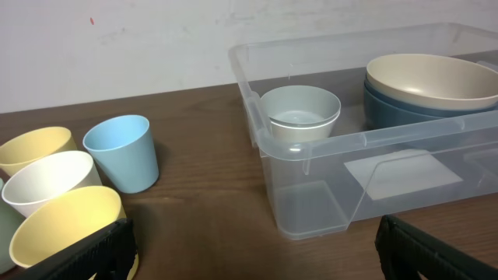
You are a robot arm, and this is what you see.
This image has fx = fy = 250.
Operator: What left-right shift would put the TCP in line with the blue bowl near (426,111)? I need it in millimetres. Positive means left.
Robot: -213
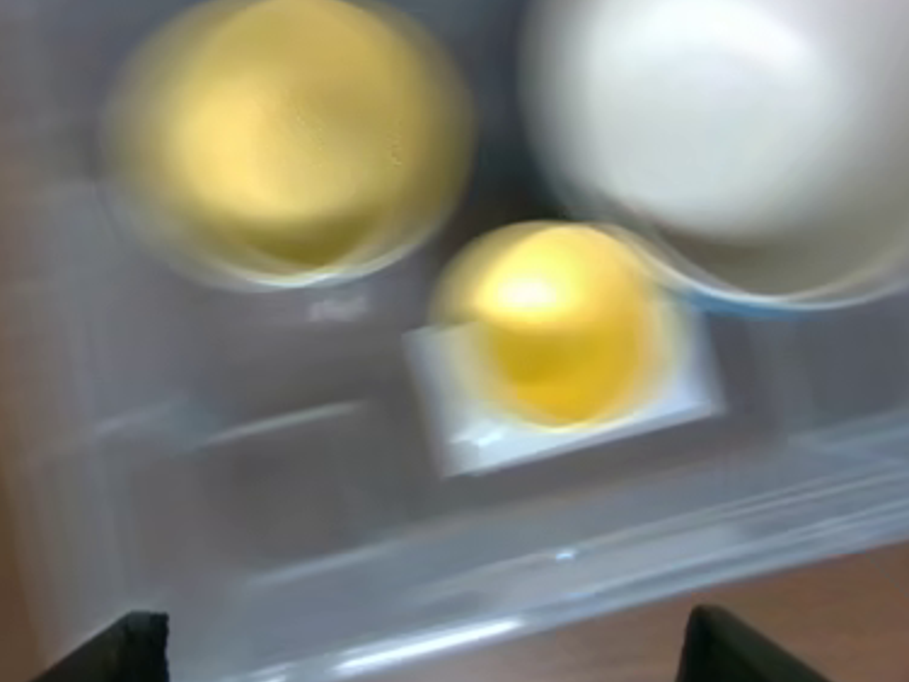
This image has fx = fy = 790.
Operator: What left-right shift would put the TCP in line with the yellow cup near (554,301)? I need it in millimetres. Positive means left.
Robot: -66
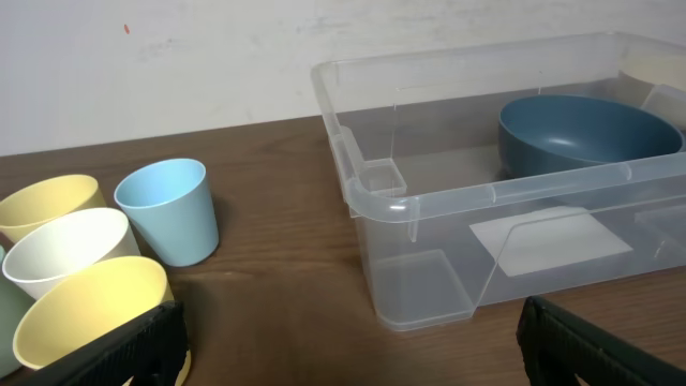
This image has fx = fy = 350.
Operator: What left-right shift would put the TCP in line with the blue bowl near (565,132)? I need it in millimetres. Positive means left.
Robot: -270
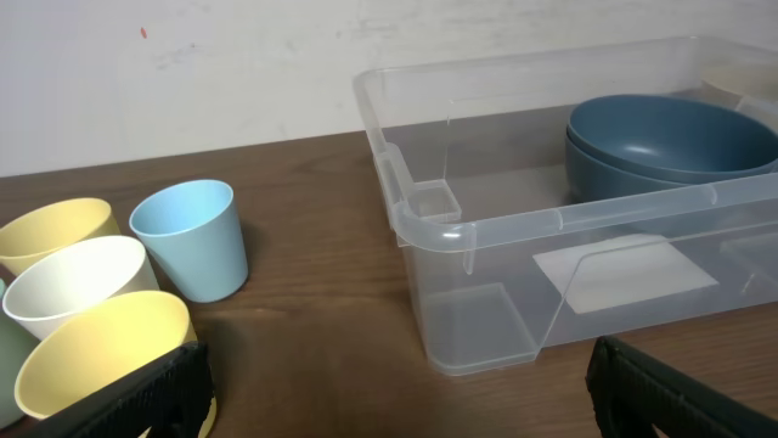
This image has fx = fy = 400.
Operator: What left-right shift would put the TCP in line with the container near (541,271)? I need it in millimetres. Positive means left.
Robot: -81
